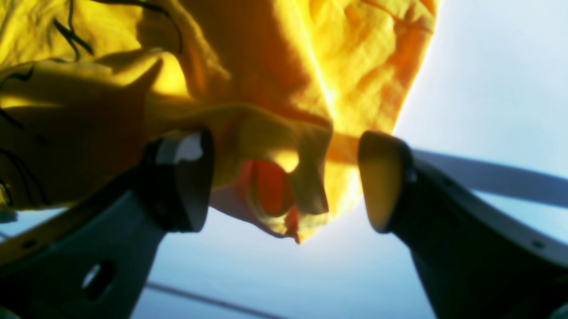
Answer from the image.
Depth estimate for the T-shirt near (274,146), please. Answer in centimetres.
10.3 cm.
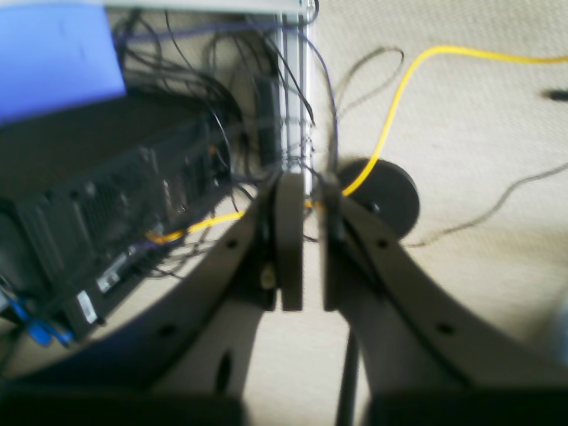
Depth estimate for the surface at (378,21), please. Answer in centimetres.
53.0 cm.
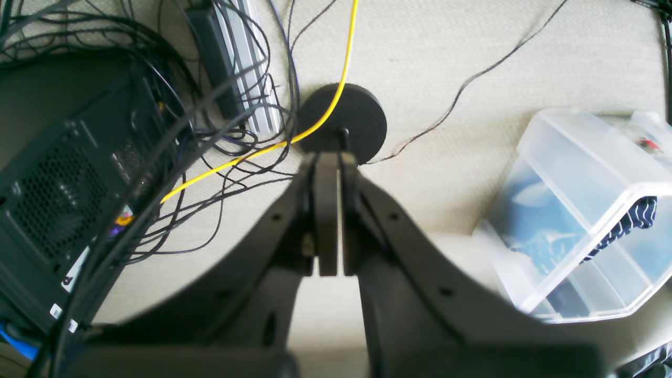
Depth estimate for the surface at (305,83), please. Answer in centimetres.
57.7 cm.
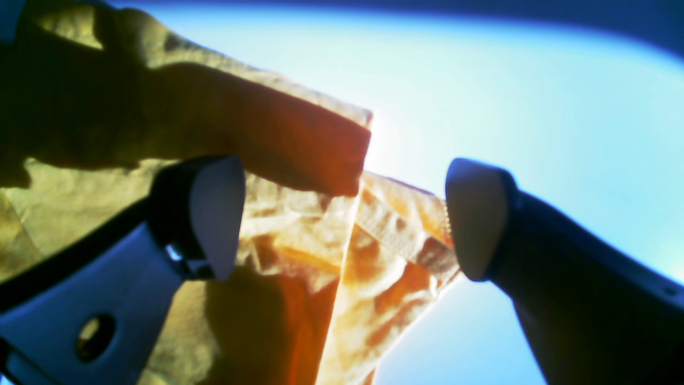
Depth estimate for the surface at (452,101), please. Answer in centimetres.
16.2 cm.
